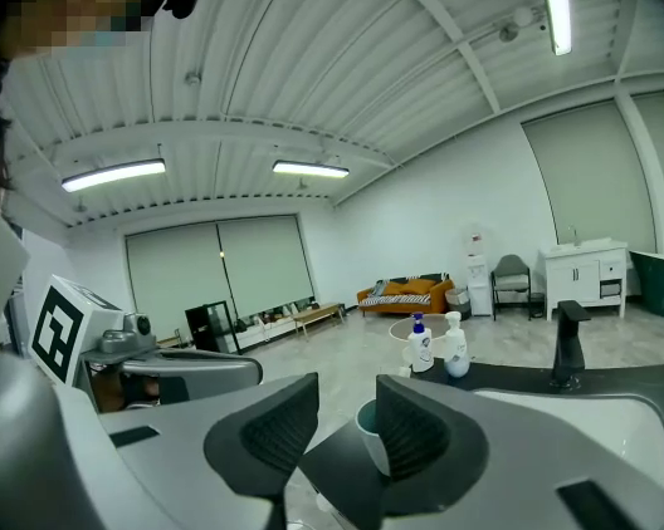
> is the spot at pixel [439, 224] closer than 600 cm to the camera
Yes.
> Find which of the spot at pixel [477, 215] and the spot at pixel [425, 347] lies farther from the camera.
The spot at pixel [477, 215].
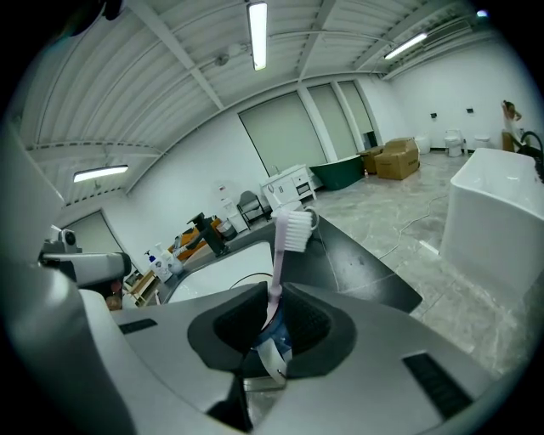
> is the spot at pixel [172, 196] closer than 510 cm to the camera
Yes.
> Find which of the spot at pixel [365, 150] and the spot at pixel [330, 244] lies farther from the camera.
The spot at pixel [365, 150].
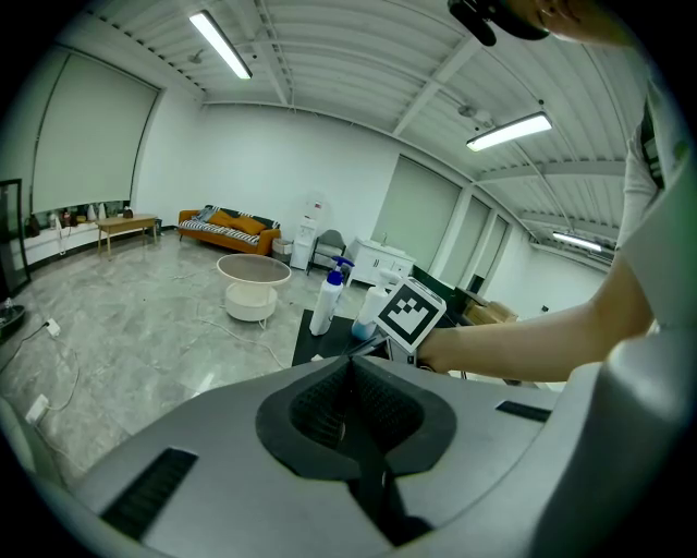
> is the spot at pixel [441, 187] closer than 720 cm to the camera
Yes.
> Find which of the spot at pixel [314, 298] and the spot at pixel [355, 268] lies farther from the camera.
The spot at pixel [355, 268].
